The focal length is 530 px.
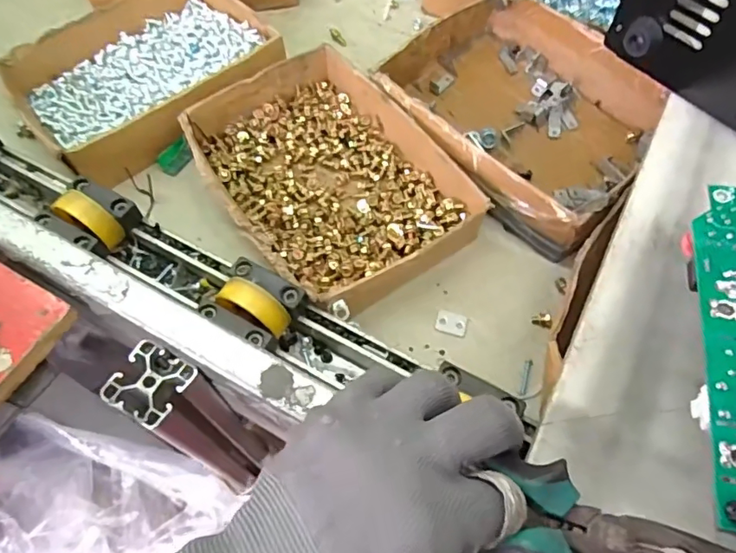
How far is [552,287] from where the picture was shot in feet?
1.294

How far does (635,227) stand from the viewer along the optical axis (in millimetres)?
330

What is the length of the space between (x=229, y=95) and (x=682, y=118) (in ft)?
1.124

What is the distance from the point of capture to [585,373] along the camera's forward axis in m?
0.282

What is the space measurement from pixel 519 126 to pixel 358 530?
38.8 cm

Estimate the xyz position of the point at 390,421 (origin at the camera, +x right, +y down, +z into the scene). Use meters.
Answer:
(0.008, 0.054, 0.196)

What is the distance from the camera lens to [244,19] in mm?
500

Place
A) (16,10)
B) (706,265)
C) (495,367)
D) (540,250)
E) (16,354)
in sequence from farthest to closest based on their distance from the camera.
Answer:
(16,10) > (540,250) > (495,367) > (16,354) > (706,265)

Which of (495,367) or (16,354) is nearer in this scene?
(16,354)

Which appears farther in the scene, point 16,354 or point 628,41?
point 628,41

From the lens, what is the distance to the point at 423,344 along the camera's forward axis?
0.372 m

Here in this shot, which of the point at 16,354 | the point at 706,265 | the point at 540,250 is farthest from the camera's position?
the point at 540,250

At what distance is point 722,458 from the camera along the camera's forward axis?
0.206m

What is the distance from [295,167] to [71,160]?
16.9cm

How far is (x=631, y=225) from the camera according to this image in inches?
13.04

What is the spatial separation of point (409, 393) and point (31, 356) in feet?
0.752

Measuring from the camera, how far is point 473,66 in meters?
0.490

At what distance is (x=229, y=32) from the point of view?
48.6 cm

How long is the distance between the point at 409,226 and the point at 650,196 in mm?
160

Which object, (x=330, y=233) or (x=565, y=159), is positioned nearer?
(x=330, y=233)

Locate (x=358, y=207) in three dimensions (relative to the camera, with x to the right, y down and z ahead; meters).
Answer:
(-0.008, -0.054, 0.415)

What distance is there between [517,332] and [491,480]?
0.646ft

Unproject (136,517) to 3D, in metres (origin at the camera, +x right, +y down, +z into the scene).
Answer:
(-0.209, 0.217, 0.476)
